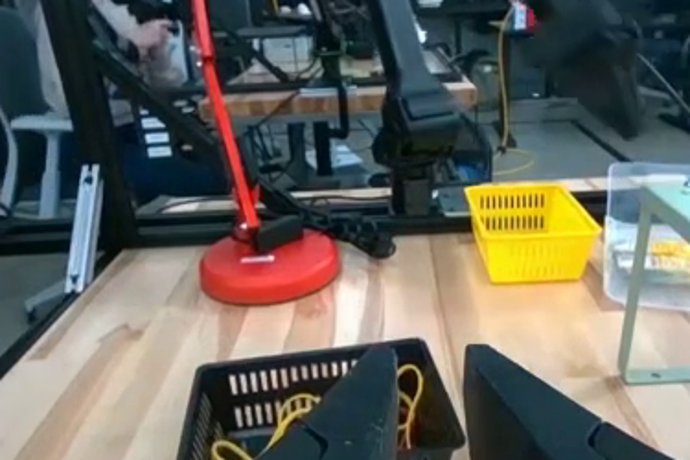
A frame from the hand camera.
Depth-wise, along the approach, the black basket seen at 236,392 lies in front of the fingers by 255 millimeters.
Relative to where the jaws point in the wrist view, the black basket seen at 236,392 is 159 millimeters down.
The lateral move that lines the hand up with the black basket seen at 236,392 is 109 millimeters left.
